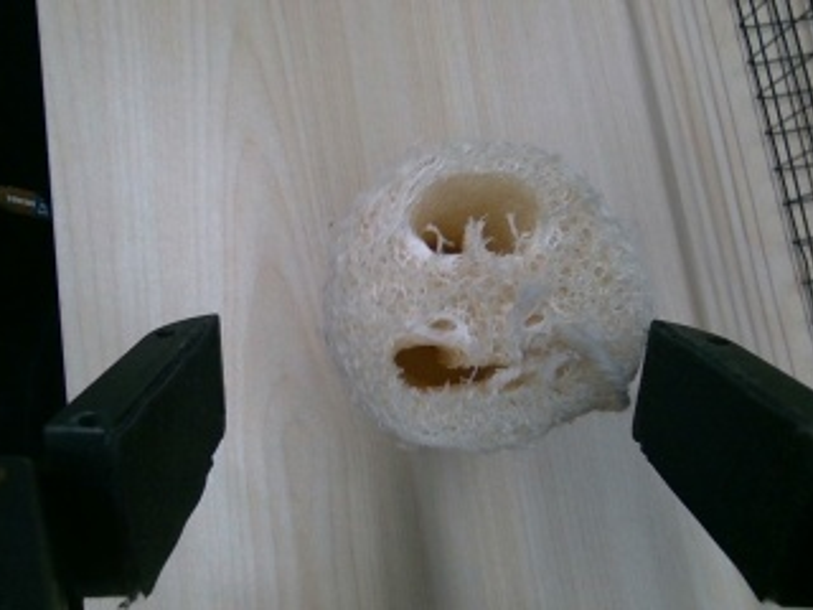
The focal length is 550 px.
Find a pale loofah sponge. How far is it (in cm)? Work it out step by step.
Location: (489, 311)
Endpoints: (330, 349), (627, 243)
Size in pixels = sqrt((627 - 330)^2 + (349 - 243)^2) = 315 px
Physical size ≈ 5.9 cm
Depth = focal length * physical size / size in pixels = 550 * 5.9 / 315 = 10.3 cm
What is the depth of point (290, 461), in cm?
17.5
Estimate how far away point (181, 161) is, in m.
0.189
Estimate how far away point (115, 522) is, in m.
0.064
